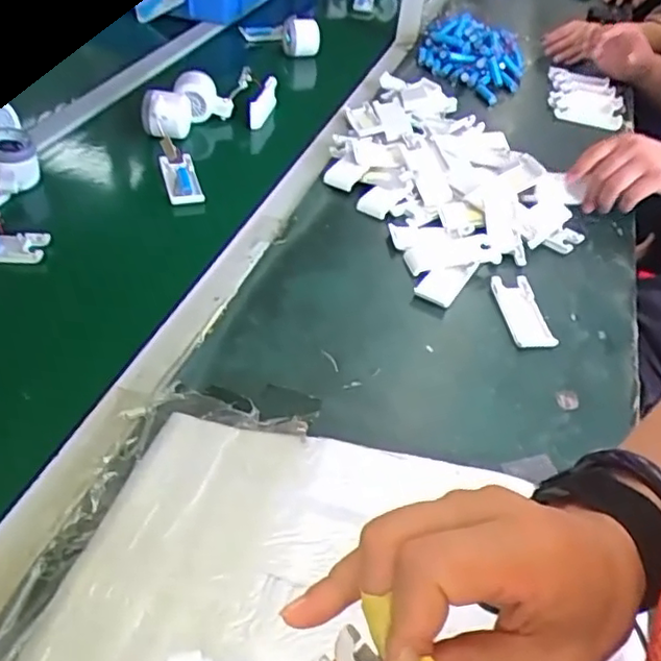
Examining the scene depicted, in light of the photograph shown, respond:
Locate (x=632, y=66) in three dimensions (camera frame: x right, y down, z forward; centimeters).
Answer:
(52.6, -46.0, 114.5)

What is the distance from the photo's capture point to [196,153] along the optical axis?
2.900 feet

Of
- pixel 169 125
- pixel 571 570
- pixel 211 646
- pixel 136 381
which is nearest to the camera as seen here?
pixel 571 570

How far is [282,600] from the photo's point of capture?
0.435 m

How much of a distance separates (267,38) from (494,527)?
1.128 metres

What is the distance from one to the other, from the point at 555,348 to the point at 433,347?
0.123m

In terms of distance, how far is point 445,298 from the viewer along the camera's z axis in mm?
700

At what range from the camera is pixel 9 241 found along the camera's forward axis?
0.688 metres

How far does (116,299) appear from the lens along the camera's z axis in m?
1.124

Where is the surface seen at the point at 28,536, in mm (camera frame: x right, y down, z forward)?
(-208, 142, 454)

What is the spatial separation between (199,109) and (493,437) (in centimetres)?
61.3

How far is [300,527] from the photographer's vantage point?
1.567ft

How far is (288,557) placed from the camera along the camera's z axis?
0.458 metres

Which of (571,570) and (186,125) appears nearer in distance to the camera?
(571,570)

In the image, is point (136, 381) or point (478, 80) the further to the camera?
point (478, 80)

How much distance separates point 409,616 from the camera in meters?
0.205

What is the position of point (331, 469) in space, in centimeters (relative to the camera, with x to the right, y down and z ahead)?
(0.0, 10.8, 51.2)

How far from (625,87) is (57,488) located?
1.109m

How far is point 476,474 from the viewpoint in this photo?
521mm

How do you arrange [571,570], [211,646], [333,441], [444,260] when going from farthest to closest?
1. [444,260]
2. [333,441]
3. [211,646]
4. [571,570]

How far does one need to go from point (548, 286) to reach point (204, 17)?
80.3cm

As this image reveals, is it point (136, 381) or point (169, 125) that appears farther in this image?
point (169, 125)

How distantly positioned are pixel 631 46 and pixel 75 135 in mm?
936
